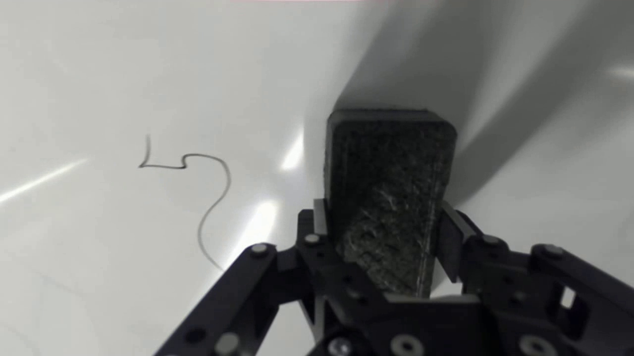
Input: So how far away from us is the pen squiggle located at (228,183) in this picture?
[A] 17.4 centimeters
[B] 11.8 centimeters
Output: [A]
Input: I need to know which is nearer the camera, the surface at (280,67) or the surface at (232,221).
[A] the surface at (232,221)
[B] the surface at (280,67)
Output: [B]
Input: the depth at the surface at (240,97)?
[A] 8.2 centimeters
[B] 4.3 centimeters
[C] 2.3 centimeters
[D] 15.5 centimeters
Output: [D]
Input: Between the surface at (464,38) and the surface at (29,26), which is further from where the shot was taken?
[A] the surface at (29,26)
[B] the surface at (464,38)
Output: [A]
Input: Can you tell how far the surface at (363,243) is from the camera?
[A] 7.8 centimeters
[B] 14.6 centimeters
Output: [B]
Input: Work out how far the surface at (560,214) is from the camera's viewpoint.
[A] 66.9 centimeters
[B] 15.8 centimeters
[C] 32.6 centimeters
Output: [B]
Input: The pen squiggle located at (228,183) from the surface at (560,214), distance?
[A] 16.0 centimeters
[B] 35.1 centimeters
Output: [A]
